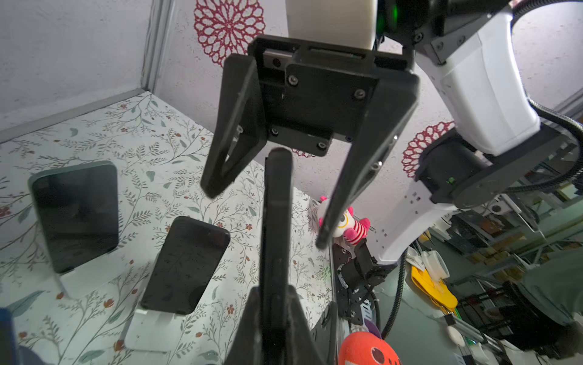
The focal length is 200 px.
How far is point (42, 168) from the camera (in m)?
0.350
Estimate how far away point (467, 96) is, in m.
0.216
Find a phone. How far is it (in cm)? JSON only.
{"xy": [197, 241], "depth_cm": 24.8}
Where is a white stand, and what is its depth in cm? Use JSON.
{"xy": [98, 271], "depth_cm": 29.8}
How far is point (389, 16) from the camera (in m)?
0.166
